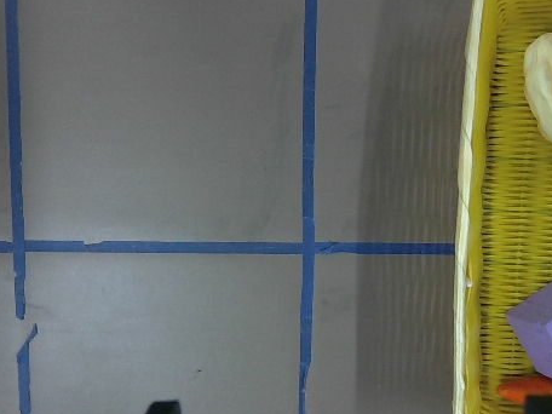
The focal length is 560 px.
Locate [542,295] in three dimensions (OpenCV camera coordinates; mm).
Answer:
(218, 73, 449)

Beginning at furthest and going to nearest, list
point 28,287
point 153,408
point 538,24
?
point 28,287
point 538,24
point 153,408

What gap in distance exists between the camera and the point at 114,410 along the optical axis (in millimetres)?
499

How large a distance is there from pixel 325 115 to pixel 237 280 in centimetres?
15.7

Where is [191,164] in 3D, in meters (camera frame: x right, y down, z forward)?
(-0.070, -0.036, 0.474)

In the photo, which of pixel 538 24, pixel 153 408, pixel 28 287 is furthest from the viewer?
pixel 28 287

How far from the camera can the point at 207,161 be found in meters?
0.473

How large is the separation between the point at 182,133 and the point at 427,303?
0.831 ft

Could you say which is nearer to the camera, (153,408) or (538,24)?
(153,408)

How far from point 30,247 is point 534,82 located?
0.428 metres

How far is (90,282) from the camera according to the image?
488 mm

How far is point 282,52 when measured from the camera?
0.462 m

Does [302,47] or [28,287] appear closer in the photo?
[302,47]

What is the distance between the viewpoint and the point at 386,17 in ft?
1.498

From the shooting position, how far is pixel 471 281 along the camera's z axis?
0.423 meters

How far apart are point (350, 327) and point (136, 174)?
223 millimetres

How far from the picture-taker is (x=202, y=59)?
1.525ft

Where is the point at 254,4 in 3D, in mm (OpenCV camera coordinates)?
(-17, -165, 459)

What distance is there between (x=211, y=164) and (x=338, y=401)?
23.3cm

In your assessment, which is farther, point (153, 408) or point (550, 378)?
point (550, 378)

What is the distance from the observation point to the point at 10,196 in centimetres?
48.3

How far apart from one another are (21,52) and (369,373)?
0.396m

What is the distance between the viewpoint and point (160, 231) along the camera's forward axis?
1.578ft
